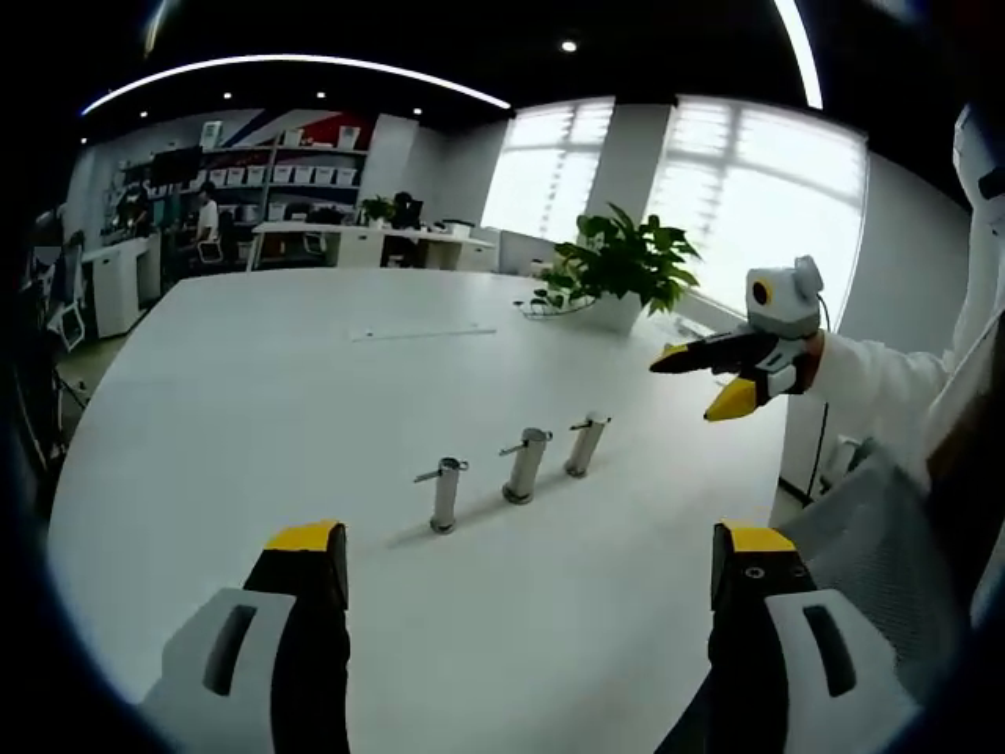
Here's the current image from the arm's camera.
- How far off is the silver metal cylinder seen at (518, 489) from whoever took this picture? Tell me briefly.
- 26.1 cm from the camera.
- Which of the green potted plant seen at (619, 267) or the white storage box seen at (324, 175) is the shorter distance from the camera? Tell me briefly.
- the green potted plant
